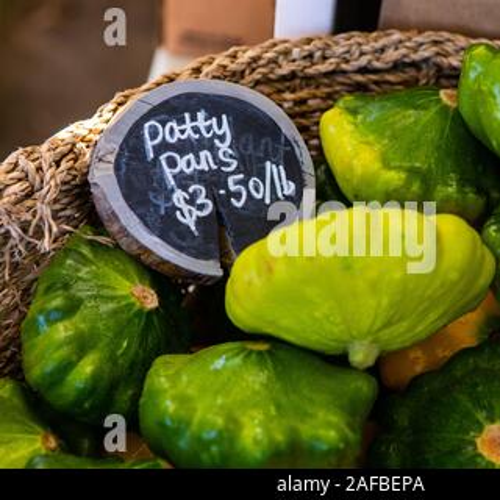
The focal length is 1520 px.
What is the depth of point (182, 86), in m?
0.64
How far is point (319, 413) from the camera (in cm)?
55.2
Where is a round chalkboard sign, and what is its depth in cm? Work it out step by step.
Pixel: (197, 174)
Endpoints: (99, 213), (299, 135)
Size in the image = √((299 − 99)² + (213 − 135)²) = 215 px
Physical size ≈ 9.0 cm
Distance = focal length × physical size ÷ size in the image = 1520 × 9.0 ÷ 215 = 63.6 cm
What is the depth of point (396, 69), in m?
0.70
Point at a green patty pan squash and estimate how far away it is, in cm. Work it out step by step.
Pixel: (360, 282)
Endpoints: (225, 297), (494, 266)
Size in the image = √((494 − 225)² + (297 − 266)²) = 271 px
Physical size ≈ 10.0 cm
Distance = focal length × physical size ÷ size in the image = 1520 × 10.0 ÷ 271 = 56.1 cm
